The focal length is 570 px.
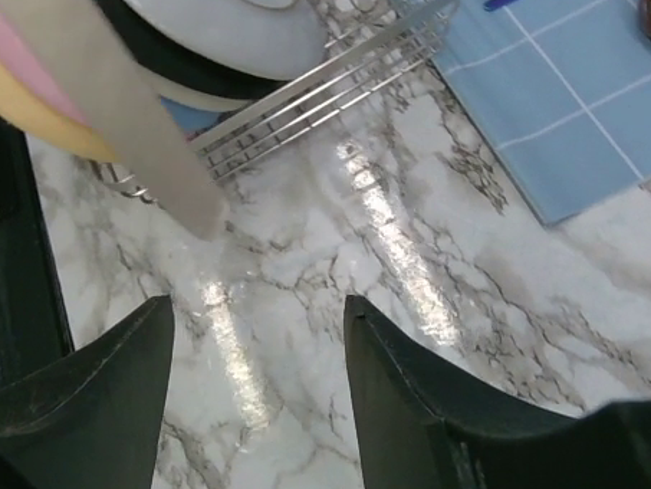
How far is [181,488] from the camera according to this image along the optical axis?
433mm

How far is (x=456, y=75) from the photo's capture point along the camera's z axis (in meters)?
0.49

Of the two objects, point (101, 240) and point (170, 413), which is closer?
point (170, 413)

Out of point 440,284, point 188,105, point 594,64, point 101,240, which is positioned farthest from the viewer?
point 101,240

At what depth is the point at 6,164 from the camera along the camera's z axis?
1.841ft

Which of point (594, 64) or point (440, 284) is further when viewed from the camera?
point (594, 64)

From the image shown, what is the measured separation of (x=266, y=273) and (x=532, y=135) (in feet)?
0.80

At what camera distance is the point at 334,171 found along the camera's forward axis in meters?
0.49

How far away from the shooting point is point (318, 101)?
20.33 inches

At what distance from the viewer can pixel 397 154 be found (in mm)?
485

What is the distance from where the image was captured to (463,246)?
1.476ft

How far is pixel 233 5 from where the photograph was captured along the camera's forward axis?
0.40 m

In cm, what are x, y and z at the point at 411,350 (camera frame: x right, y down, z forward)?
(1.6, 1.9, 10.6)

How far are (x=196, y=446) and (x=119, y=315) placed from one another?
13.4cm

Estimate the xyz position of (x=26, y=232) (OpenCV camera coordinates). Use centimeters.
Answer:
(-29.6, -1.2, 53.5)

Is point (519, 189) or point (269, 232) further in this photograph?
point (269, 232)

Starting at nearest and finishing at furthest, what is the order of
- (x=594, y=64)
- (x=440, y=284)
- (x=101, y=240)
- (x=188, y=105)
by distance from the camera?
(x=188, y=105) < (x=440, y=284) < (x=594, y=64) < (x=101, y=240)

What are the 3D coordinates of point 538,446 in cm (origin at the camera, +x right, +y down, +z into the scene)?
(1.6, 1.6, 4.5)

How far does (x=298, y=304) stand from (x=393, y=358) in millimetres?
364

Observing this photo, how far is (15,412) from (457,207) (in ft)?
1.37

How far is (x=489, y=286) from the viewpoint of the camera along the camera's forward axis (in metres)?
0.44

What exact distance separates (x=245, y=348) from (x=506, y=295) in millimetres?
207

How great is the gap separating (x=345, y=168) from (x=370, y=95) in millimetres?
74
